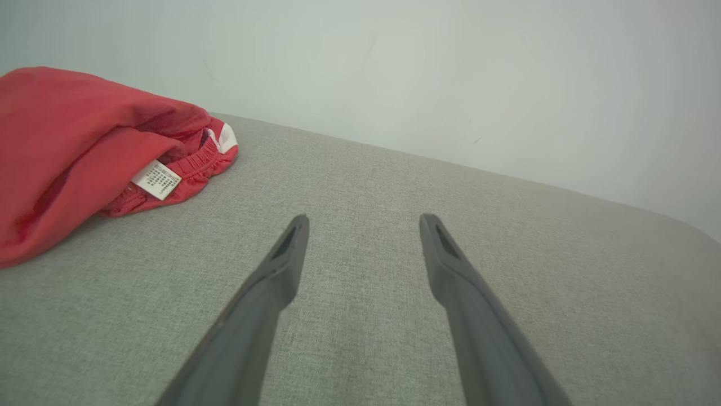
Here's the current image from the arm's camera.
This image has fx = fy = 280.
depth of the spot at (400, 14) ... 50 cm
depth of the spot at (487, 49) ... 52 cm
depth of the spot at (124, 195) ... 23 cm
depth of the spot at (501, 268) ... 27 cm
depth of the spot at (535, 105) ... 57 cm
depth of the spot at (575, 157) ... 62 cm
